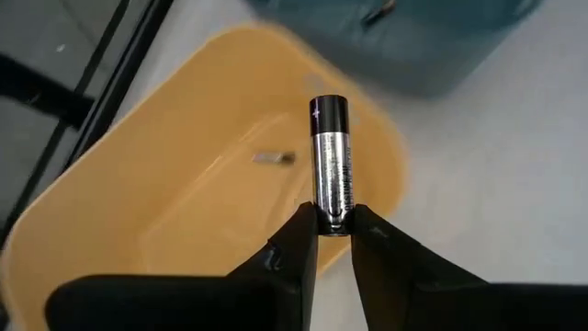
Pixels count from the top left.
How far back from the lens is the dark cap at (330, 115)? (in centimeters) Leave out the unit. 10.4
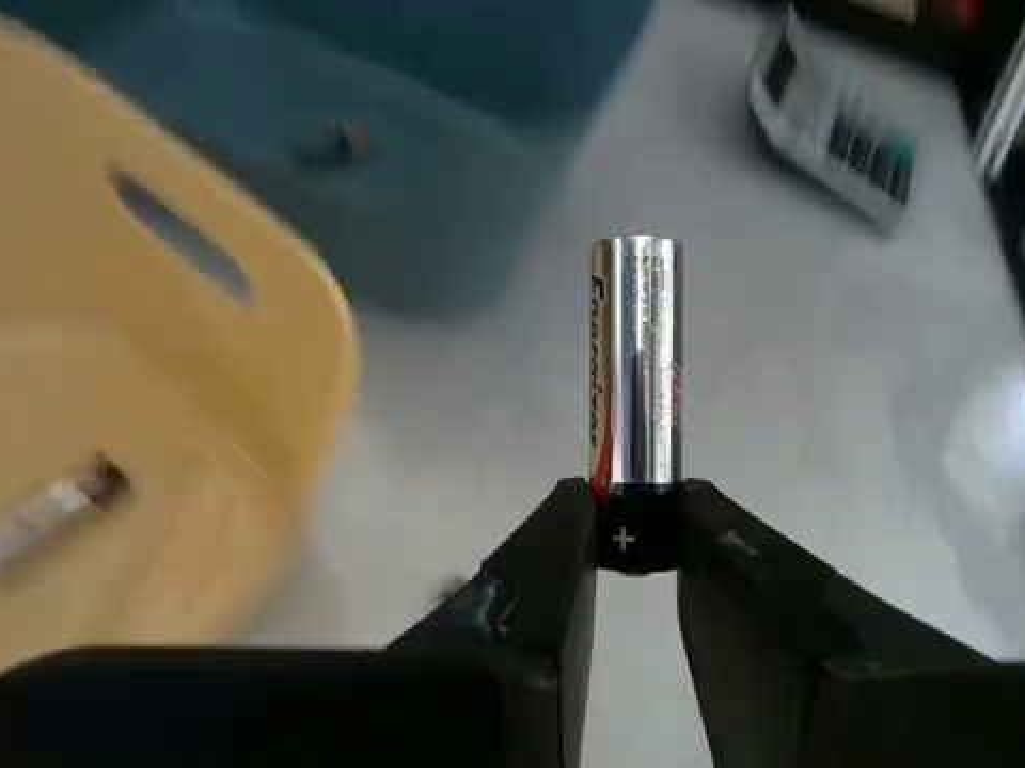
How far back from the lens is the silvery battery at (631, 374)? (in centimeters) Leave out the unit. 11.0
